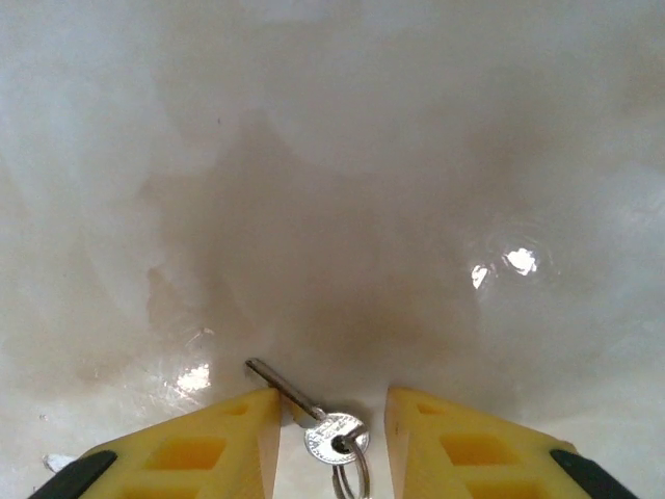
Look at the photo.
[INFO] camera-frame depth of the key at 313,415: 91 mm
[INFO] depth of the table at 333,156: 74 mm
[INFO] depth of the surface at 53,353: 90 mm
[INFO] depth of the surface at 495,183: 74 mm
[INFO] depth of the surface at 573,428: 91 mm
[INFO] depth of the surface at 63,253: 82 mm
